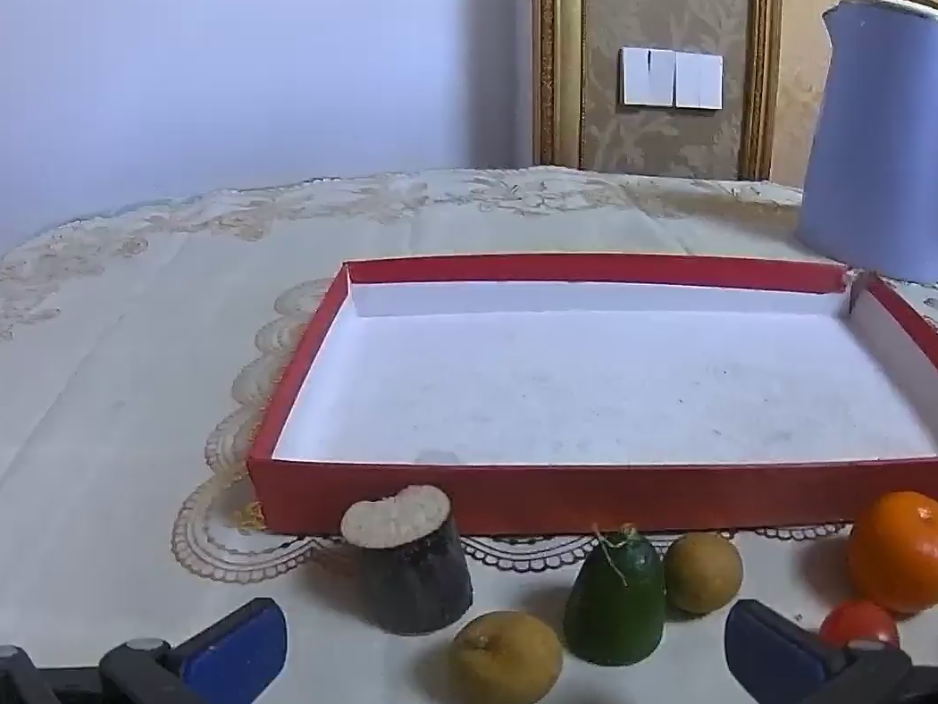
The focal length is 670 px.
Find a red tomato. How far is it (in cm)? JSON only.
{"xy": [850, 621], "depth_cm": 17.0}
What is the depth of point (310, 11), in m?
0.765
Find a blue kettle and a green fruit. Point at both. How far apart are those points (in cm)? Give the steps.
Blue kettle: at (890, 202), depth ≈ 43.0 cm
Green fruit: at (616, 597), depth ≈ 17.7 cm
Difference across the image ≈ 35.0 cm
Depth difference = 43.0 - 17.7 = 25.3 cm
Total distance = √(difference across the image² + depth difference²) = √(35.0² + 25.3²) = 43.2 cm
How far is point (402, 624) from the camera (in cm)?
19.2
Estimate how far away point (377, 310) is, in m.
0.368
